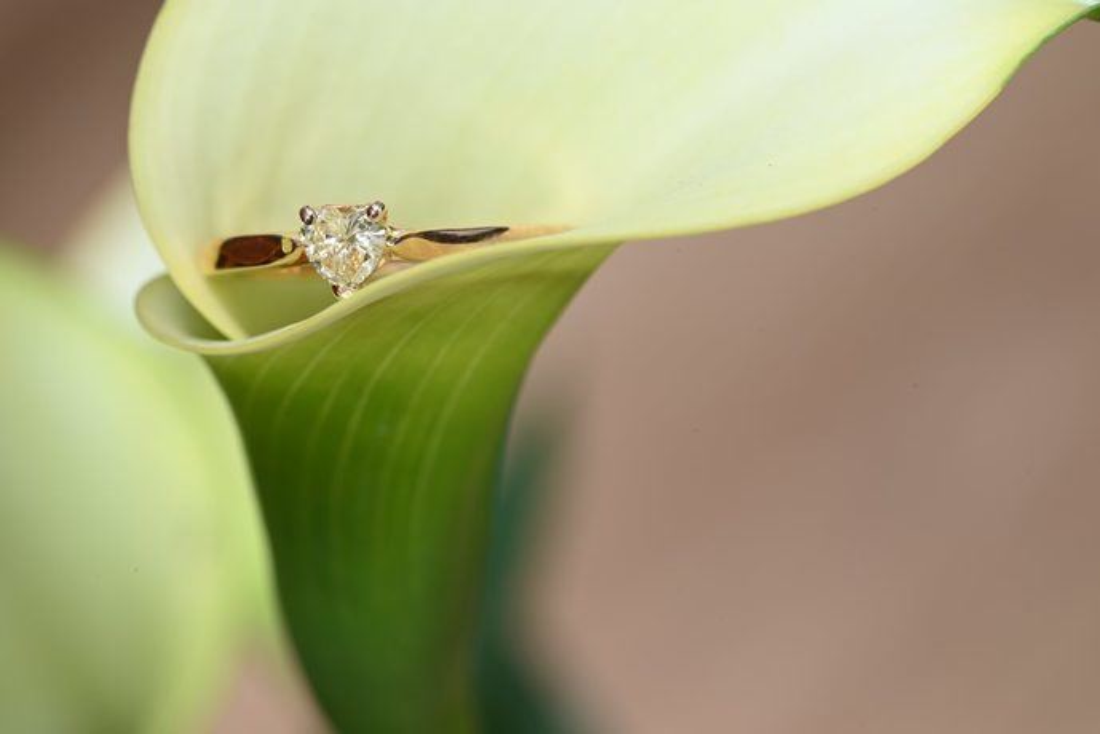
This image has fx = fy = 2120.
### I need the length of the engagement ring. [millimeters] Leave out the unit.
20

